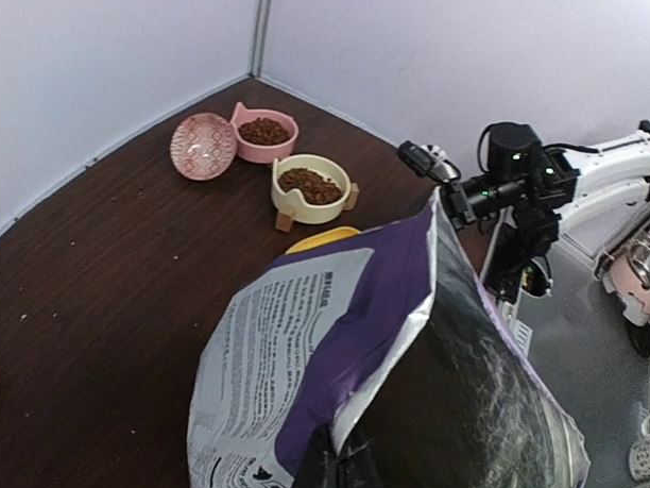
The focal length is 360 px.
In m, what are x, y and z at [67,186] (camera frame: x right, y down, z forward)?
(-0.467, -0.108, 0.530)

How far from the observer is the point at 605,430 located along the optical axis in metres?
0.433

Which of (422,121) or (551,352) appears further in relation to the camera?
(422,121)

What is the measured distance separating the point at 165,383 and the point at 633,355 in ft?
2.904

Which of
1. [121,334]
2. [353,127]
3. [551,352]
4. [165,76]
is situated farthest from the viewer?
[353,127]

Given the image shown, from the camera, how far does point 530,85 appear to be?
1.946 ft

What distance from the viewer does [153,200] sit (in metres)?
0.549

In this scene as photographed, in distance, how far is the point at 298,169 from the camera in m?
0.610

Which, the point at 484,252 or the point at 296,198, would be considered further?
the point at 484,252

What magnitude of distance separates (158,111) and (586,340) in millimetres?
1005

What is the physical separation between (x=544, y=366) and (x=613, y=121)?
50.3 centimetres

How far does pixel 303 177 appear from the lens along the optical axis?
0.582 m

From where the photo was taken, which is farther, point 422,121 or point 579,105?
point 422,121

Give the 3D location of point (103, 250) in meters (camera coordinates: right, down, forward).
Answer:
(-0.336, 0.007, 0.472)

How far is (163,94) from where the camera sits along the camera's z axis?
67.7 centimetres

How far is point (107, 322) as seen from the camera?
1.338 feet

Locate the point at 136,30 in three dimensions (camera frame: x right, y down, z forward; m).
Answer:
(-0.349, -0.396, 0.520)

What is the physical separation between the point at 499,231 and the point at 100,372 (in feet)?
2.382

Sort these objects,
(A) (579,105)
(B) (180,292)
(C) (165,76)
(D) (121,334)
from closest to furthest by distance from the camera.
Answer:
(D) (121,334) < (B) (180,292) < (A) (579,105) < (C) (165,76)

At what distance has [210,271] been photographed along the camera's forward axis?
491 mm

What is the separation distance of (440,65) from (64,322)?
2.683 ft

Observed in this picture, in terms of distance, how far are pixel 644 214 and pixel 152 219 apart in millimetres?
978

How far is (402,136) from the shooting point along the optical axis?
830mm
